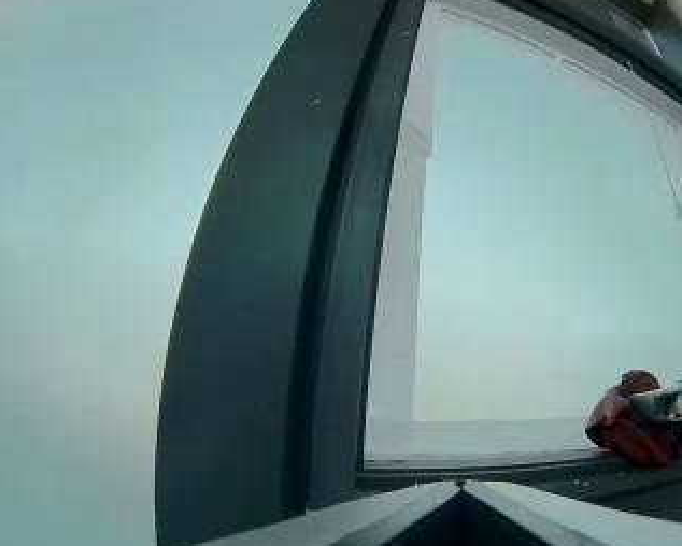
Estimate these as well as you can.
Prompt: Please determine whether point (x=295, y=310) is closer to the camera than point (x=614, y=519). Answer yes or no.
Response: No

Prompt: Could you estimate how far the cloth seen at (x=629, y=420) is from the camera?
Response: 0.222 m

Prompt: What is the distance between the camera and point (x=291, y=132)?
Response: 0.251 m

